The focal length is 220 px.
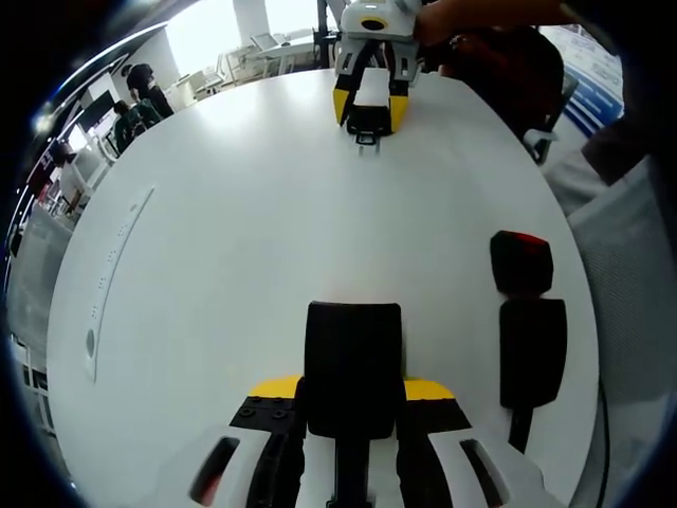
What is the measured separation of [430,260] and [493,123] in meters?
0.310

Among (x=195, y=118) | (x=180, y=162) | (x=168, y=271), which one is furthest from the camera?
(x=195, y=118)

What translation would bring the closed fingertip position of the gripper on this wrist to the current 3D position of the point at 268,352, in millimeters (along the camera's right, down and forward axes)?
(-57, -4, 19)

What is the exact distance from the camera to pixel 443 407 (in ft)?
0.223

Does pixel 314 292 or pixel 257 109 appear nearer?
pixel 314 292

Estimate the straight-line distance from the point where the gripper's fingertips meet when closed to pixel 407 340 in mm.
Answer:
41

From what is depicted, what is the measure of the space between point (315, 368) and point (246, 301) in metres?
0.082

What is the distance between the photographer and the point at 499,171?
0.196 meters

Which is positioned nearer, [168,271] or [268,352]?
[268,352]

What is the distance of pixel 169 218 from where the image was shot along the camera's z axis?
0.198 meters

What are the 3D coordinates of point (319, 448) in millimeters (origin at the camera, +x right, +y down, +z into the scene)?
(-18, 111, 106)

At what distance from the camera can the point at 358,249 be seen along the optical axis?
162mm

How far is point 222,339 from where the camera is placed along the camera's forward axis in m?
0.139

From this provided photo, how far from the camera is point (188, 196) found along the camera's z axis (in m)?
0.210

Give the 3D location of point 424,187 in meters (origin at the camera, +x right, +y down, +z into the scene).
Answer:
(0.069, -0.075, 0.186)

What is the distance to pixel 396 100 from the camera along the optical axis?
19.5 centimetres

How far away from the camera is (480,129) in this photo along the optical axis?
0.779 ft

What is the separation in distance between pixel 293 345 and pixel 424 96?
41.1 centimetres

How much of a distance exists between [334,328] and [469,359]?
3.69 inches

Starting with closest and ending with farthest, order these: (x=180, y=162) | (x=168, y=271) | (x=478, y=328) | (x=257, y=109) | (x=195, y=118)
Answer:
(x=478, y=328), (x=168, y=271), (x=180, y=162), (x=257, y=109), (x=195, y=118)

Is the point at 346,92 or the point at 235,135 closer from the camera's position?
the point at 346,92

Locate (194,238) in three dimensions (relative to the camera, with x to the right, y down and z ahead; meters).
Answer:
(-0.151, -0.031, 0.180)

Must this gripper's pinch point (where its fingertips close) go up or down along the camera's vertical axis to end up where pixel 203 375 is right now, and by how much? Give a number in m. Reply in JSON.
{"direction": "down", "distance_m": 0.020}

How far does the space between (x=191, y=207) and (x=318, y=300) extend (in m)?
0.187

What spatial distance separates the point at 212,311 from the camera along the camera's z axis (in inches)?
5.83

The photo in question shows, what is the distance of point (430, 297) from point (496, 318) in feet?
0.181

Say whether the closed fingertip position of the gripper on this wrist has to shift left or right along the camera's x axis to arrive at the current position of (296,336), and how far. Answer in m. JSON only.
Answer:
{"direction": "left", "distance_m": 0.037}
